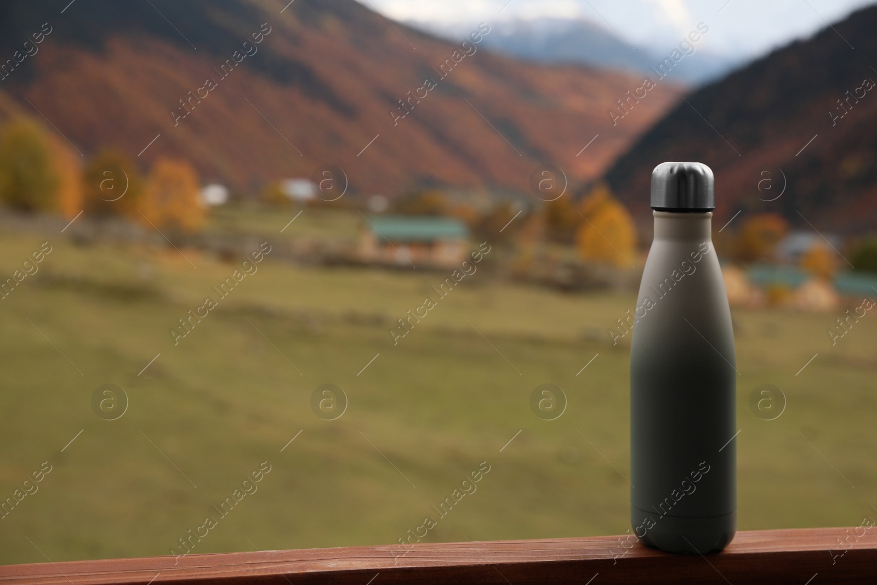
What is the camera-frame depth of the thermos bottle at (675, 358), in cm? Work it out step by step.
Edges: (683, 161), (683, 552)
Physical size across the view ≈ 26.3 cm
Size in the image = 552 - 161 = 391 px
Focal length ≈ 2080 px
Depth = focal length * physical size / size in the image = 2080 * 26.3 / 391 = 139.9 cm
